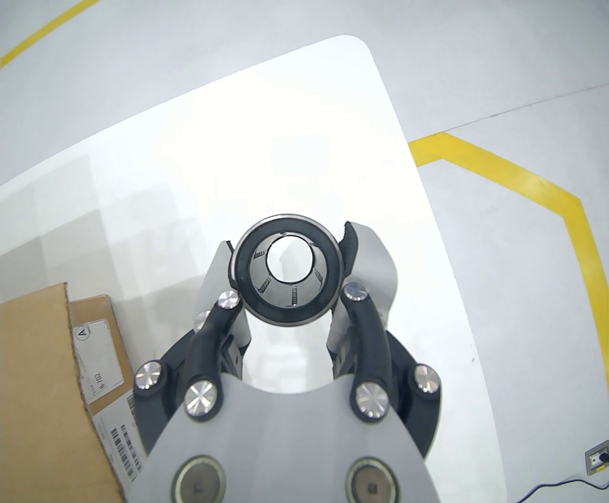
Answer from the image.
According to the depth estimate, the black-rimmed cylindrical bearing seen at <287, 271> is 0.25 m from the camera.
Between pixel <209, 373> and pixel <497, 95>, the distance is 1.27 m.
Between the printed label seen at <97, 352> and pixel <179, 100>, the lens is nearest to the printed label seen at <97, 352>.
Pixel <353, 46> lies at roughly 0.25 m from the camera.
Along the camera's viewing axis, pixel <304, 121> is 0.25 m out.
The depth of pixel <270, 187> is 0.25 m.
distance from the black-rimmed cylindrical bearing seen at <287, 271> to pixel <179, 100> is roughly 0.24 m
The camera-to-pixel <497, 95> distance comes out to 0.81 m.
